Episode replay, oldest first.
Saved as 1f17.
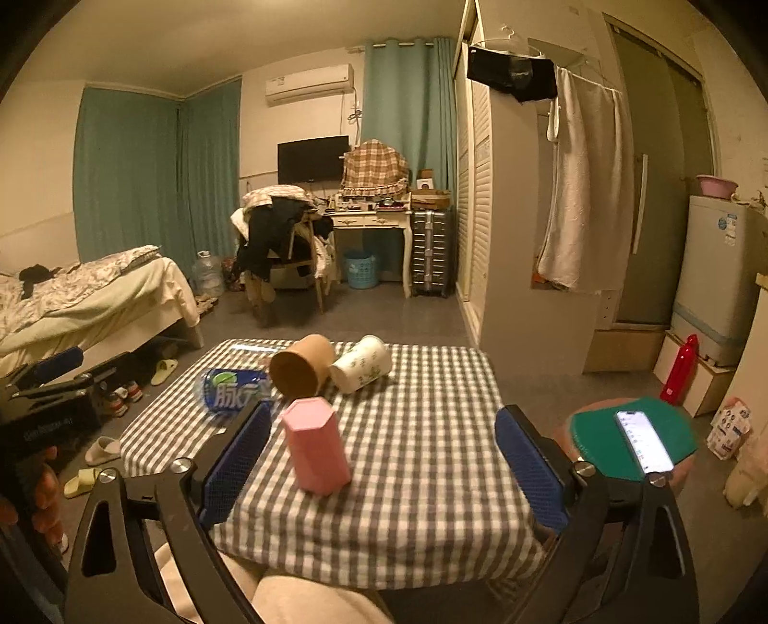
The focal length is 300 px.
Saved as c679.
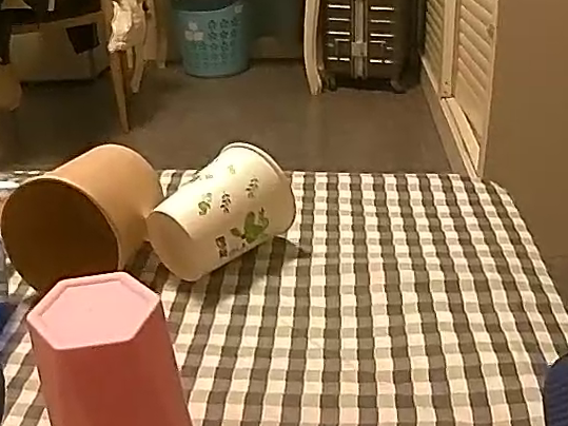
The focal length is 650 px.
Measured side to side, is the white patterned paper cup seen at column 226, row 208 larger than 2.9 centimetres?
yes
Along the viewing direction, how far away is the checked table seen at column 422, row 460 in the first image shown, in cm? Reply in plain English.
Roughly 32.4 centimetres from the viewpoint.
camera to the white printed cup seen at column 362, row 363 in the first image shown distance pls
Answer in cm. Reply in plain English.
It's about 44.5 centimetres away.
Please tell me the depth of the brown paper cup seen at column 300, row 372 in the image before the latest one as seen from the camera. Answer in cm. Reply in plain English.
Roughly 47.0 centimetres.
